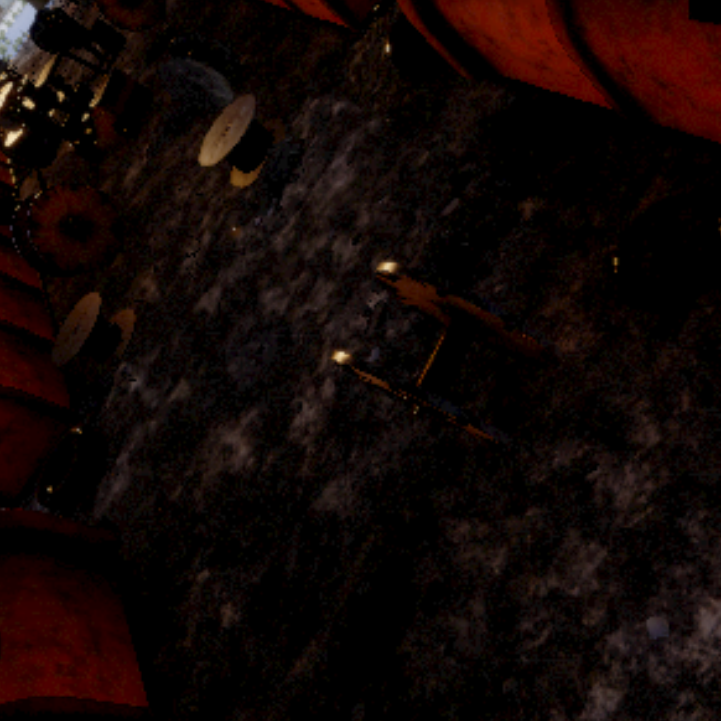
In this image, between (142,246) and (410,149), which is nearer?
(410,149)

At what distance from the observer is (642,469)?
6543mm

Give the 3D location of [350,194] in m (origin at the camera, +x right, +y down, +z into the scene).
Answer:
(-0.09, -2.54, 12.09)

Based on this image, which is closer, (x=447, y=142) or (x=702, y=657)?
(x=702, y=657)

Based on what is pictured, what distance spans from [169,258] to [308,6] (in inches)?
222

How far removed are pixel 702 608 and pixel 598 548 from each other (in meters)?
1.03

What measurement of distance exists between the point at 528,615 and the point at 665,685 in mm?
1363

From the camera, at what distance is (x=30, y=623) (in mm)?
10246

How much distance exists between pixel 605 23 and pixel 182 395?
8.92m

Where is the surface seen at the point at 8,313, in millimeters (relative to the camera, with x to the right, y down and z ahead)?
(-7363, -1055, 18169)

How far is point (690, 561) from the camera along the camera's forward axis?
5920 millimetres

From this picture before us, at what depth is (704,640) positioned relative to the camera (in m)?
5.58

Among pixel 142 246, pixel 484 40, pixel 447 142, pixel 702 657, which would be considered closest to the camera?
pixel 702 657

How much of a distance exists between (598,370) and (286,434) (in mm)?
4912

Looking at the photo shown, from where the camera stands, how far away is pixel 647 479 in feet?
21.2

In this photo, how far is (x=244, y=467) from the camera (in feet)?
36.7

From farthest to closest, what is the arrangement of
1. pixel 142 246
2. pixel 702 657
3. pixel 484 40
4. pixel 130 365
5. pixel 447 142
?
pixel 142 246, pixel 130 365, pixel 447 142, pixel 484 40, pixel 702 657

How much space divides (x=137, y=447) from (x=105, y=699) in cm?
459

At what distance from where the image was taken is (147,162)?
19967mm

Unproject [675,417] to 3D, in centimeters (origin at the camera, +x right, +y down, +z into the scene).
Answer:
(271, 49, 649)

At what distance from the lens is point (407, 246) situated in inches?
408

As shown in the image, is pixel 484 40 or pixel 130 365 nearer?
pixel 484 40

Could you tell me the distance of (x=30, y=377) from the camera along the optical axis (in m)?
16.0
